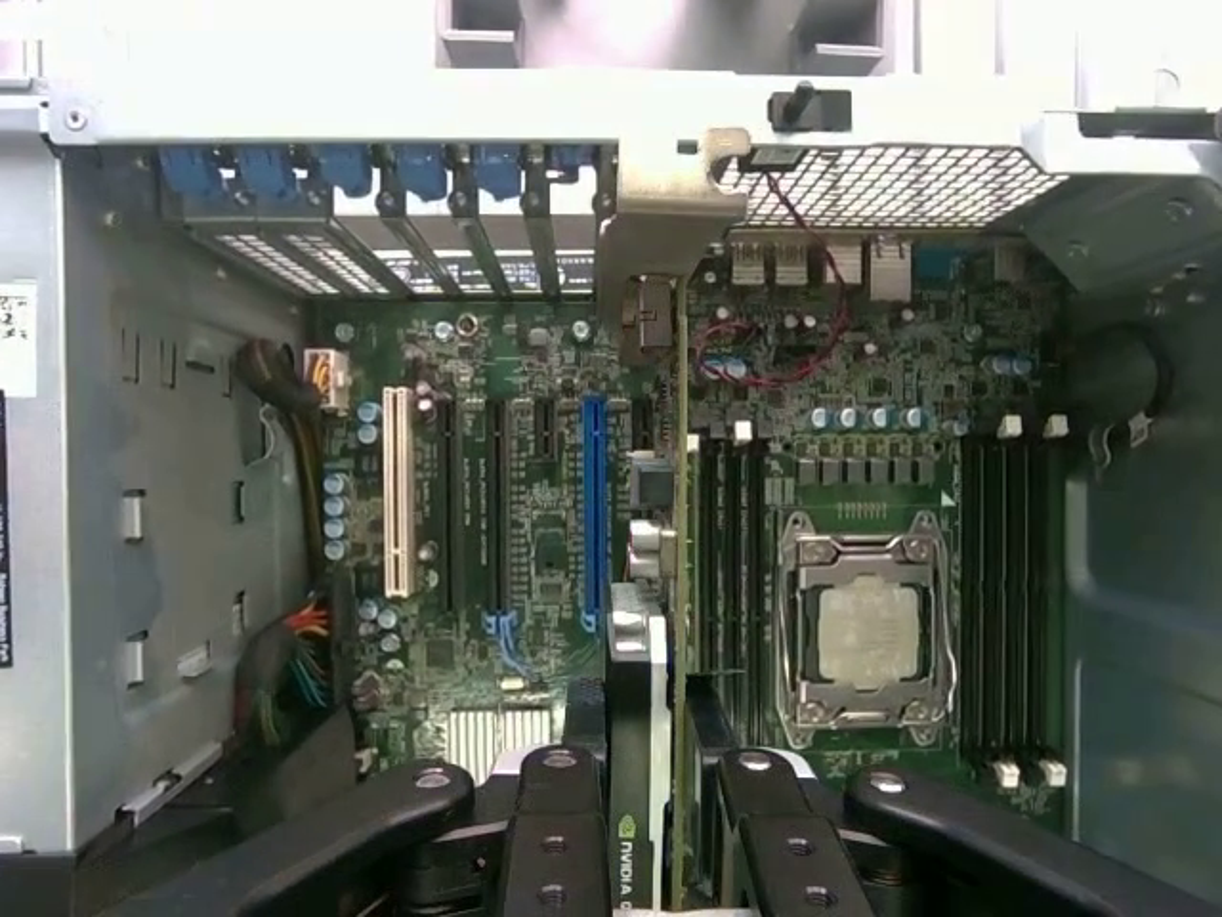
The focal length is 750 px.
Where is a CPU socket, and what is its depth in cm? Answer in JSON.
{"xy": [863, 644], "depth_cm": 31.9}
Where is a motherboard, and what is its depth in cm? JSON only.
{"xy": [871, 438], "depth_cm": 32.4}
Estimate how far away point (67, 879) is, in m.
0.17
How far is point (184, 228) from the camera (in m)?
0.21
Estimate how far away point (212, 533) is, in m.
0.24
